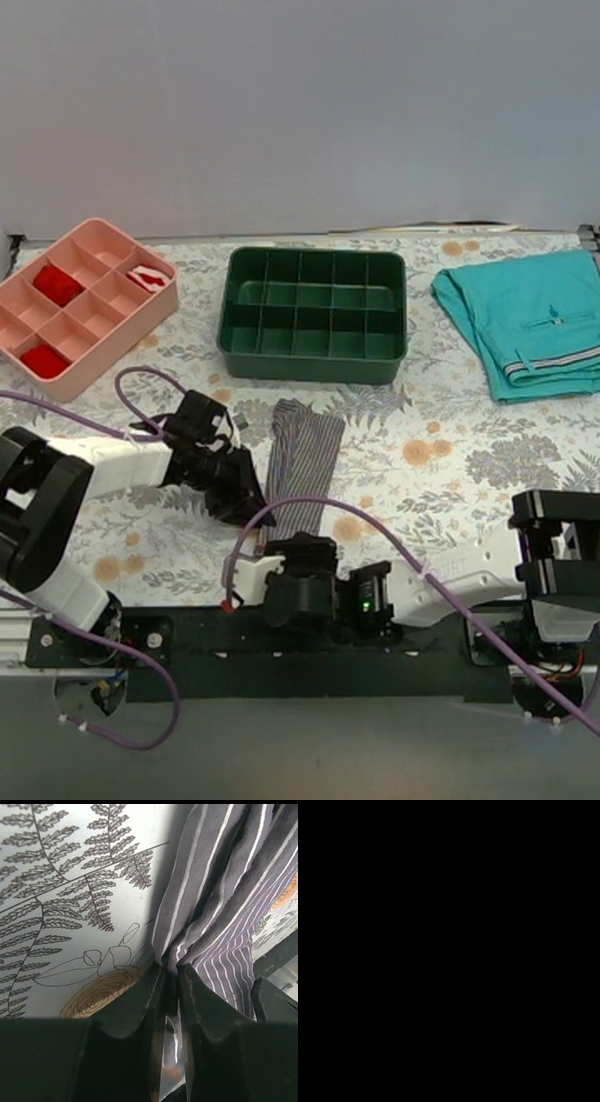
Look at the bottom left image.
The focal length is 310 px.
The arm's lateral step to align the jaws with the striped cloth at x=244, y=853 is 1.0 in right.
